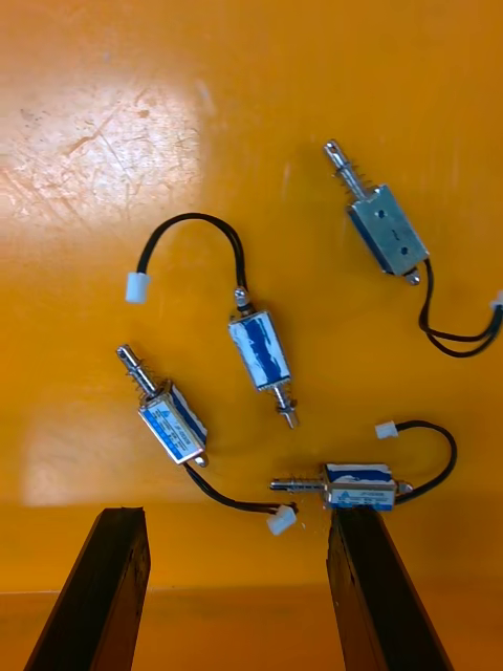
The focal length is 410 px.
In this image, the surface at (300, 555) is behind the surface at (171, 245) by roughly 4.3 cm.
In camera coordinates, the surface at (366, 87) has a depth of 14.1 cm.
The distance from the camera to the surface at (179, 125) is 14.3 cm.
